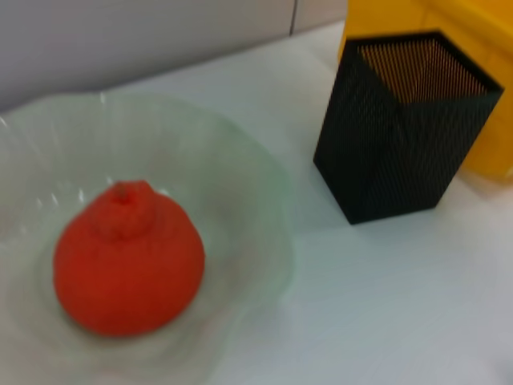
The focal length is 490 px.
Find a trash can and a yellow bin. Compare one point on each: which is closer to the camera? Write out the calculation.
Trash can: at (412, 103), depth ≈ 26.8 cm
Yellow bin: at (478, 24), depth ≈ 33.1 cm
Depths: 26.8 < 33.1
Closer: trash can
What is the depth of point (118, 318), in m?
0.254
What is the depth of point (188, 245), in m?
0.267
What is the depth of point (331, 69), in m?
0.476
